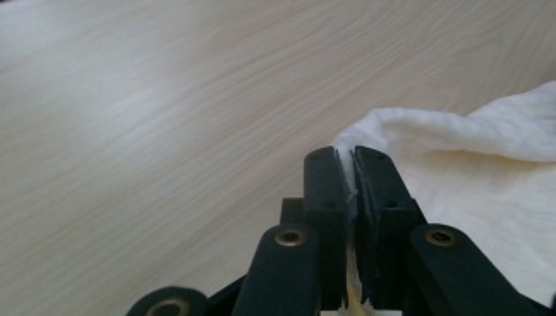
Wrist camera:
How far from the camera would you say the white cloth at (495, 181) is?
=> about 21.5 cm
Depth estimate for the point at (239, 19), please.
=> about 35.2 cm
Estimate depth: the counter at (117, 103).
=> about 27.1 cm
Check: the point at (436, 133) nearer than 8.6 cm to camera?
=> no
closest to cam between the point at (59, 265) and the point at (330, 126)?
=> the point at (59, 265)
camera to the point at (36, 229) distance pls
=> about 20.3 cm
